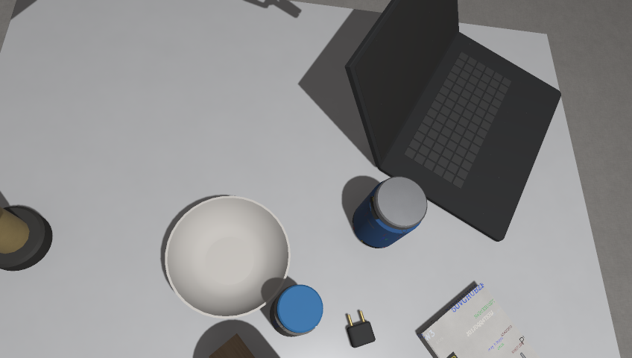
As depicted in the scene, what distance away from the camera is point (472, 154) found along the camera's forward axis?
767mm

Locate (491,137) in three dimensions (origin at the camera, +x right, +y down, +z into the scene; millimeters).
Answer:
(315, -74, 788)

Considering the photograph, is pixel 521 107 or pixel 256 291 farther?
pixel 521 107

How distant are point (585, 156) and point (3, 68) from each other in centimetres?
198.9

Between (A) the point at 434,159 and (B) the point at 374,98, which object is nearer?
(B) the point at 374,98

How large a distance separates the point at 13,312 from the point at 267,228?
34.6cm

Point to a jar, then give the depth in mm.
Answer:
[296, 310], 536 mm

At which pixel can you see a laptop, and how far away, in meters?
(449, 112), 0.792 meters

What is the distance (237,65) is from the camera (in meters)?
0.766

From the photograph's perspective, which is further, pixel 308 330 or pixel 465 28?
pixel 465 28

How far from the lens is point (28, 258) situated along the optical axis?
1.873 ft

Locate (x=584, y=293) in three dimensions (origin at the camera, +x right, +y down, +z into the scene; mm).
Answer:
(442, 188, 723)

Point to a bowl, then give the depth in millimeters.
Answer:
(227, 256), 642 millimeters

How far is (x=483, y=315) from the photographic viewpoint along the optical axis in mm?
659

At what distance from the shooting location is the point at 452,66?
0.831 metres

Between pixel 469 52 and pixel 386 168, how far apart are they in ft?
1.029

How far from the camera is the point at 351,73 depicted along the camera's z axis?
1.875 feet

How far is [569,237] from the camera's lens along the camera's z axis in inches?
29.74

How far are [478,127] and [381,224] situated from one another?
0.323 meters

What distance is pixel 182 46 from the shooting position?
76.0cm

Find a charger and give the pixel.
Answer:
[360,333]
